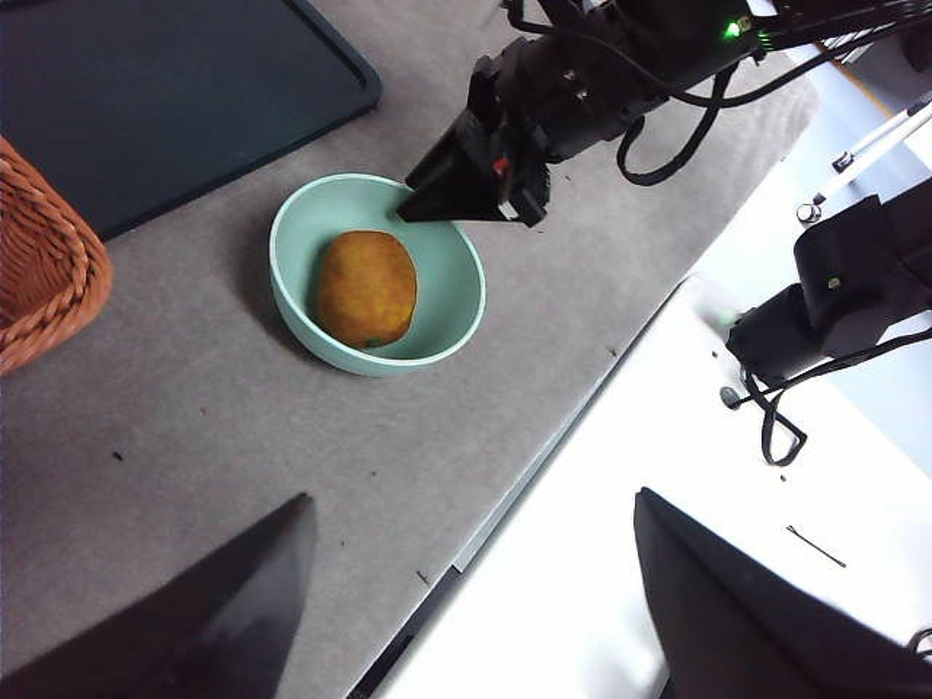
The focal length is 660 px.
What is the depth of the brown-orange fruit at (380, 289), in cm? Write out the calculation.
True size ≈ 5.4 cm
Edge pixels: (318, 289), (415, 289)
Size in the image = 415 − 318 = 97 px
Distance from the camera = focal length × true size ÷ size in the image = 660 × 5.4 ÷ 97 = 36.7 cm
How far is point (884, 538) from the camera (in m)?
0.52
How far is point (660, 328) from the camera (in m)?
0.52
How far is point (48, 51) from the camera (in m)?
0.38
